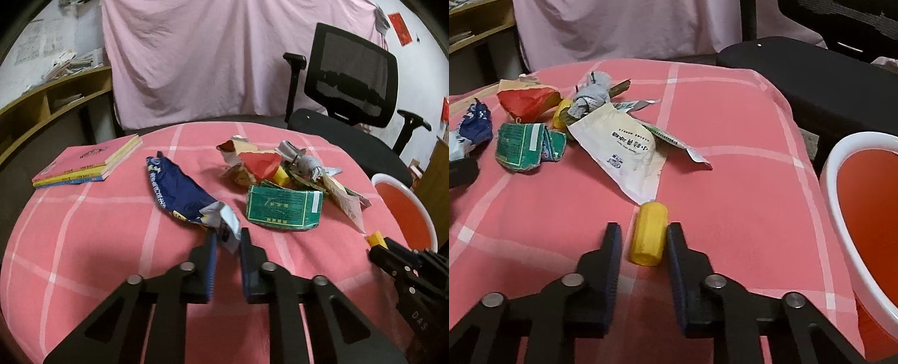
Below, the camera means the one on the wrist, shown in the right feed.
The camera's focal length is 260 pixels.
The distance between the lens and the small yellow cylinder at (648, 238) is 11.5 centimetres.
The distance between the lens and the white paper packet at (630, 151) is 16.0 centimetres.
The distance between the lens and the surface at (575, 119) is 17.3 centimetres.
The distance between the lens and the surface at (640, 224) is 12.1 centimetres.
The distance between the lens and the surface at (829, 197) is 20.0 centimetres.
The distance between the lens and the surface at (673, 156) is 17.5 centimetres.
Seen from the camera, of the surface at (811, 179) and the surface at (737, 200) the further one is the surface at (811, 179).
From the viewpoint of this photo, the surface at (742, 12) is 52.2 centimetres away.
